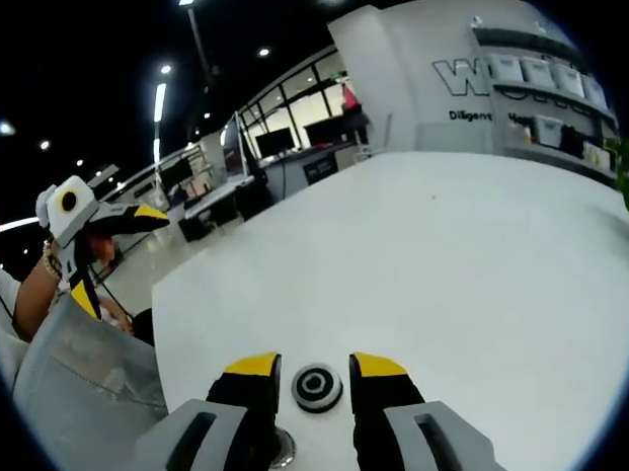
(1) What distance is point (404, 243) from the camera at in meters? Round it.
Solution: 0.3 metres
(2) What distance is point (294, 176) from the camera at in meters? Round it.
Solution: 2.0 metres
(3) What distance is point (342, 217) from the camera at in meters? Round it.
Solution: 0.5 metres
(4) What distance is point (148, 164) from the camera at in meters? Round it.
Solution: 3.6 metres
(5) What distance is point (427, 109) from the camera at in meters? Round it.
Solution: 1.7 metres
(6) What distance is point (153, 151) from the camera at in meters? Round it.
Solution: 3.4 metres
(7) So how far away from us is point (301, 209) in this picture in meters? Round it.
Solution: 0.6 metres
